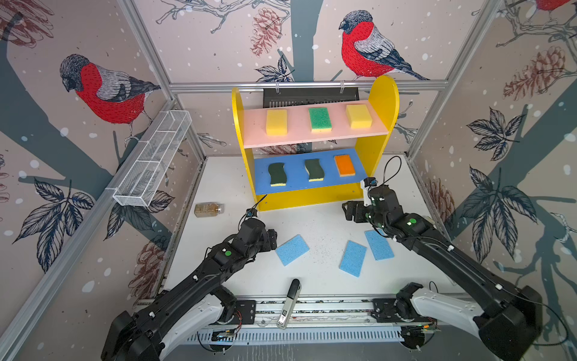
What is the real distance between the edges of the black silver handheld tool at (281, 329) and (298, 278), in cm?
15.5
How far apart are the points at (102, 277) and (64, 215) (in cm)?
22.5
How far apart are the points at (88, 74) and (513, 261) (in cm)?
136.4
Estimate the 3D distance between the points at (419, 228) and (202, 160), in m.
1.13
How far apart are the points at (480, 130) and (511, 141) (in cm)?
13.0
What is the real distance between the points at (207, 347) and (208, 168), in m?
0.80
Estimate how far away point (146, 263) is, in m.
0.82
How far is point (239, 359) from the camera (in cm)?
66.9
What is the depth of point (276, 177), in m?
0.93
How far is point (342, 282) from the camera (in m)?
0.81
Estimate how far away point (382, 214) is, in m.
0.60
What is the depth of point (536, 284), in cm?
59.5
